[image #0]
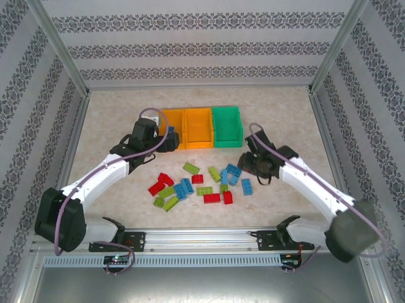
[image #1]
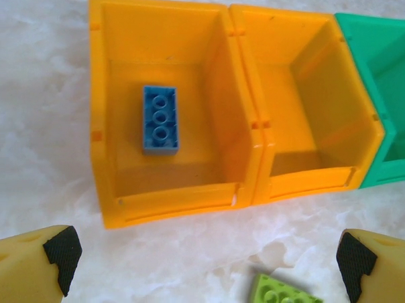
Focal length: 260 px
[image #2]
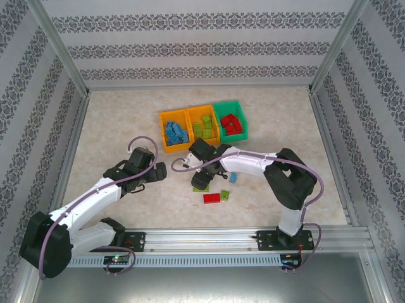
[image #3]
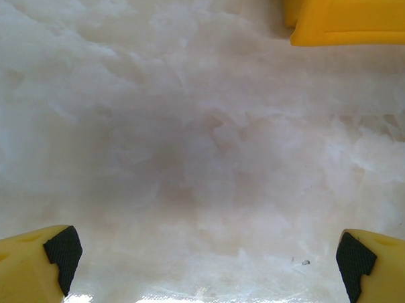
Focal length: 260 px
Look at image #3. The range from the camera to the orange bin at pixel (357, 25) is 15.5 cm.
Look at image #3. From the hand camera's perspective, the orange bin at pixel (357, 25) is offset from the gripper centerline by 6.8 cm up.
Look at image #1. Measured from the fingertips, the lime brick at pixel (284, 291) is 18.0 cm away.
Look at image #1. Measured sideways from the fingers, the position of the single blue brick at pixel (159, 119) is 4.5 cm to the left.
